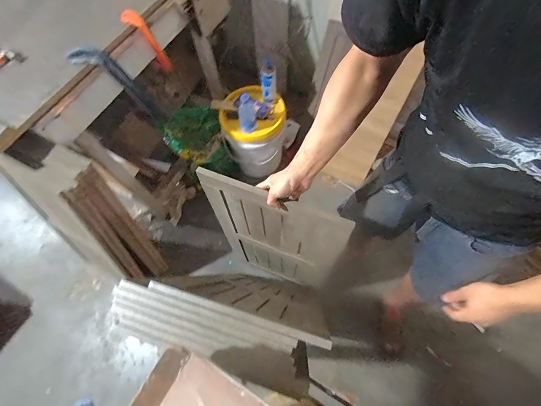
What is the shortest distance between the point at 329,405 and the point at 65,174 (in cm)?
126.4

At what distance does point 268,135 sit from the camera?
1240 mm

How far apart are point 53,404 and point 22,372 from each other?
20.9 cm

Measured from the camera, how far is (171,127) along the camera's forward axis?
136.8 cm

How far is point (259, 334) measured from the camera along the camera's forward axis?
53.4 cm

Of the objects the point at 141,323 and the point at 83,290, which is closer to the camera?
the point at 141,323

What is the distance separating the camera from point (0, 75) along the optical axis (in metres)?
0.771

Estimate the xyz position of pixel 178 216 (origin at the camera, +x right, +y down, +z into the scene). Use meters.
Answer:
(-0.504, 0.072, 1.487)

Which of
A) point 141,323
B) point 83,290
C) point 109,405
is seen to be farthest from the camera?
point 83,290

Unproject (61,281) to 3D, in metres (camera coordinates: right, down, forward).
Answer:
(-1.101, 0.415, 1.433)

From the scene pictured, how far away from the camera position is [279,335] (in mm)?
530

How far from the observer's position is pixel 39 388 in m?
1.244

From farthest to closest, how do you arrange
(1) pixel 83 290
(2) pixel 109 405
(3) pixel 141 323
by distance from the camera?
1. (1) pixel 83 290
2. (2) pixel 109 405
3. (3) pixel 141 323

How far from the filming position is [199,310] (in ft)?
1.867

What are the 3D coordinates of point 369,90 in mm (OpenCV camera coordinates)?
(162, -184, 445)

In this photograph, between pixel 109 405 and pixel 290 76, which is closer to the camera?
pixel 109 405

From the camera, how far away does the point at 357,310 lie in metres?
1.220

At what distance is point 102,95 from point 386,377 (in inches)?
59.87

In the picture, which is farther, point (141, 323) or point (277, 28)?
point (277, 28)

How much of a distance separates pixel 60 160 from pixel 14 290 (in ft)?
3.423

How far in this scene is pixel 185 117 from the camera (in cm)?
142.1

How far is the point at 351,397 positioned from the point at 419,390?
1.040ft

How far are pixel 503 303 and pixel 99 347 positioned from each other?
143.0 cm
